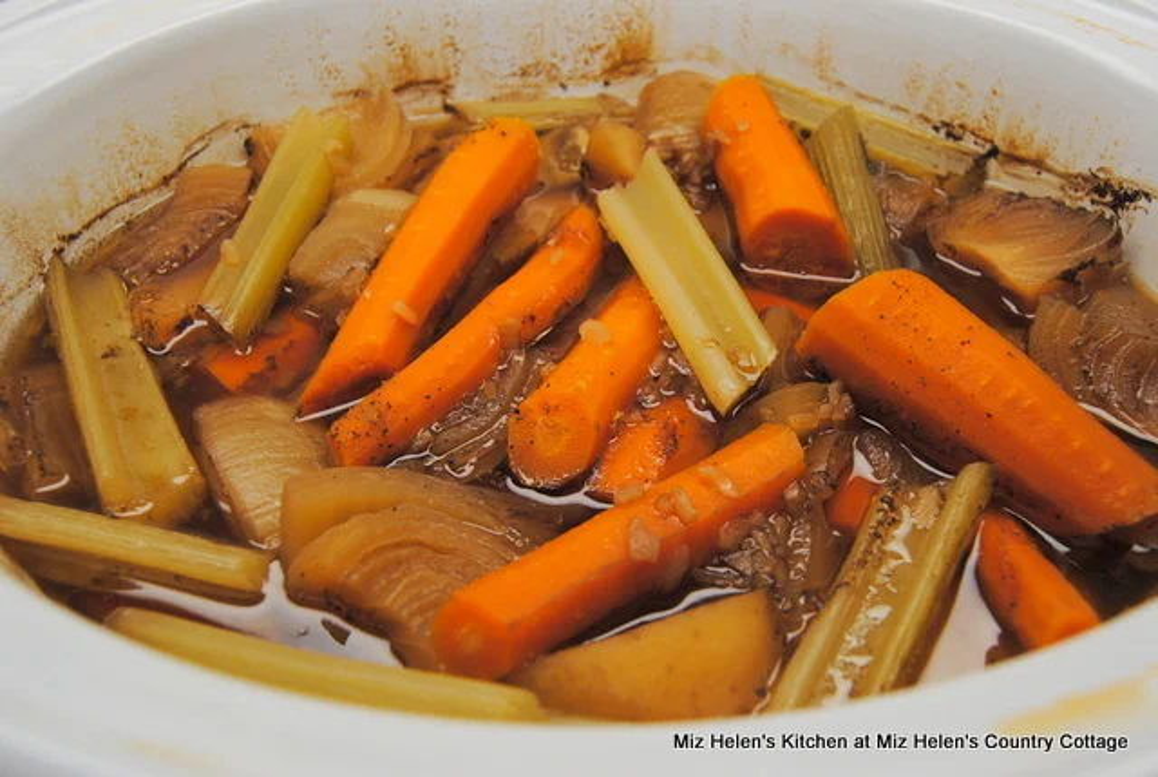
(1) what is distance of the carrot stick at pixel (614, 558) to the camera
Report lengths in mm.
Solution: 309
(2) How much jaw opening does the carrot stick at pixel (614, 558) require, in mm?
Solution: 18
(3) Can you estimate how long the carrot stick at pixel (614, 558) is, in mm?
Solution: 86
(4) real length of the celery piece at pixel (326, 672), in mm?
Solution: 85
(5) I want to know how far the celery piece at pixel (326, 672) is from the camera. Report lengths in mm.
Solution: 283
